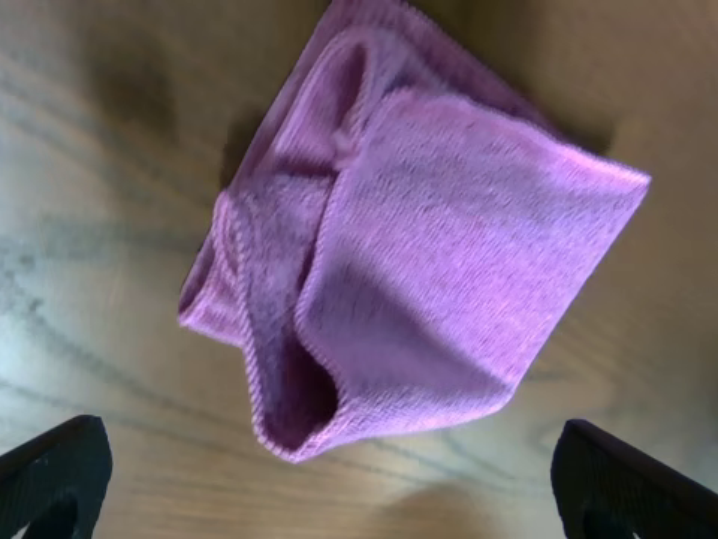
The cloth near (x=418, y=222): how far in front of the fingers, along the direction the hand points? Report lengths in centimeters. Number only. 8.7
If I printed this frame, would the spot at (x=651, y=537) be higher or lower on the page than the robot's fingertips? lower
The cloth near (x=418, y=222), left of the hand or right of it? right
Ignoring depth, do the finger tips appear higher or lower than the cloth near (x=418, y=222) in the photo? lower
